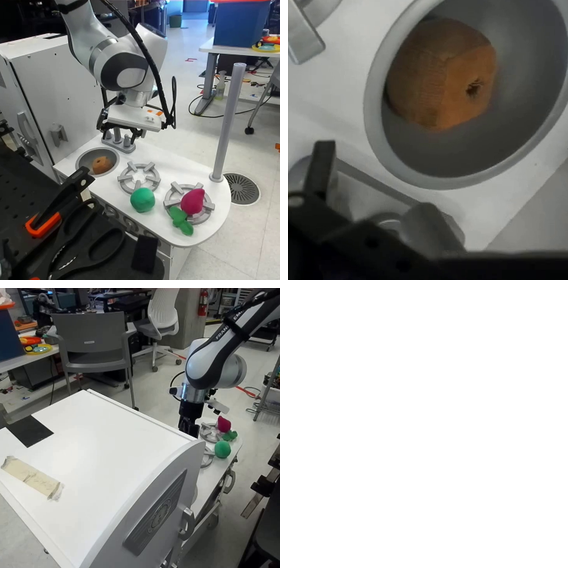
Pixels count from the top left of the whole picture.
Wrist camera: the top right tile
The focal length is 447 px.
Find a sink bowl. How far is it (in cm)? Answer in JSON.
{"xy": [565, 90], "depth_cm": 34.4}
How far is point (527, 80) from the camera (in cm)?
35.2
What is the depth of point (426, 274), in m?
0.082
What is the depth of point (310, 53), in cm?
23.3
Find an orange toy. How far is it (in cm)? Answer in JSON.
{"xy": [443, 72], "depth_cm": 30.1}
